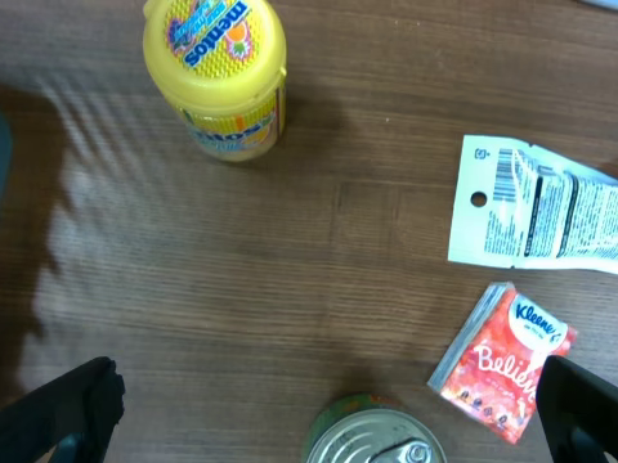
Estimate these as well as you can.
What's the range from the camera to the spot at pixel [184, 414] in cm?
23.6 centimeters

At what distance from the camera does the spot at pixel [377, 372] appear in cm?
24.4 centimeters

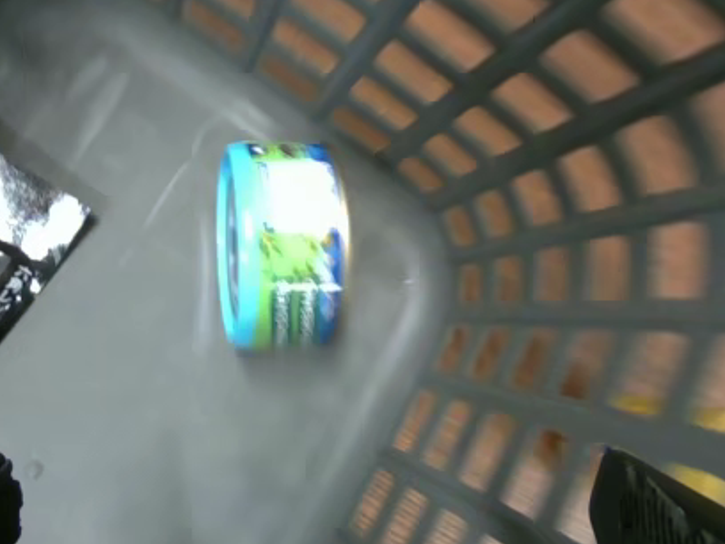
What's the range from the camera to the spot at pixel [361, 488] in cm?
23.4 centimeters

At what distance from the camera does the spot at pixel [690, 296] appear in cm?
15.6 centimeters

